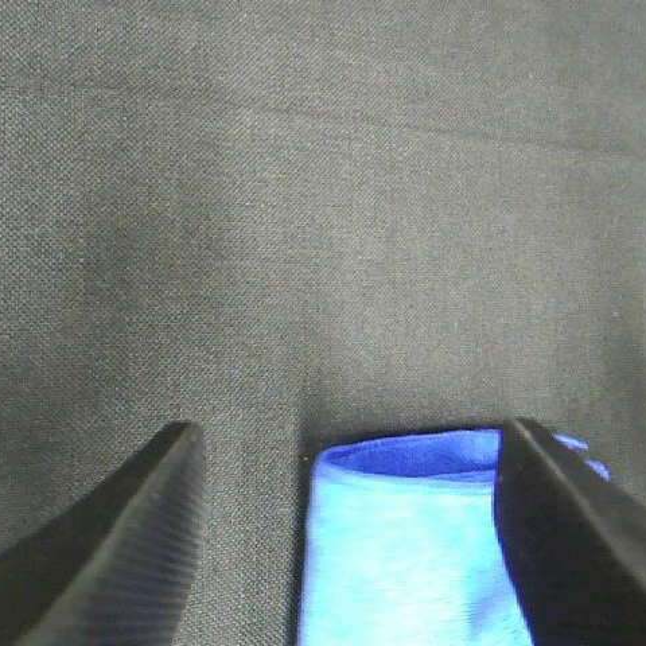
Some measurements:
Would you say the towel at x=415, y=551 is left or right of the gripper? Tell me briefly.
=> With respect to the fingers, the towel at x=415, y=551 is located on the right.
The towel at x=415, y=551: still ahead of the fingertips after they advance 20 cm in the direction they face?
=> no
